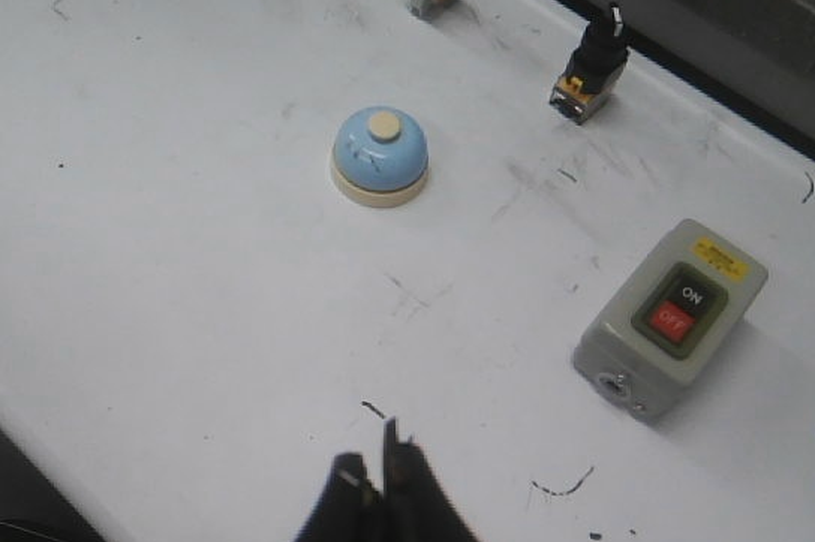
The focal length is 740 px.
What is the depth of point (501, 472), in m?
0.387
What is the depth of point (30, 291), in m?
0.412
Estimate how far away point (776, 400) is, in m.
0.420
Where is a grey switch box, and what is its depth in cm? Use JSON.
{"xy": [646, 349], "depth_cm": 37.1}
